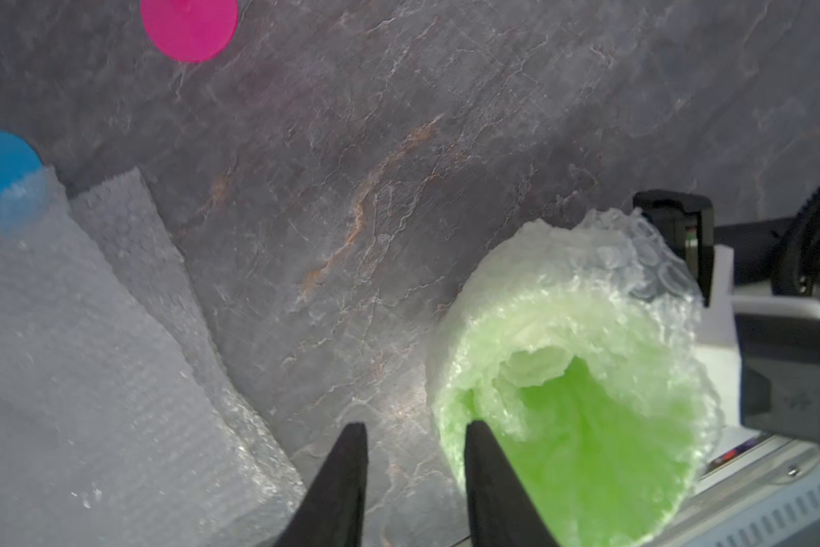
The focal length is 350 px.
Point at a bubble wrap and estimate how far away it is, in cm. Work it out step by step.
Location: (547, 300)
Opposite edges: (432, 411), (701, 366)
Size in pixels = √((701 - 432)² + (411 - 366)²) = 273 px
Real size ≈ 8.6 cm
Depth = focal length · real size / size in pixels = 350 · 8.6 / 273 = 11.0 cm
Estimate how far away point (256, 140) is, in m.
0.277
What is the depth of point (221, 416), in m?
0.287
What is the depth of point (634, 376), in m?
0.119
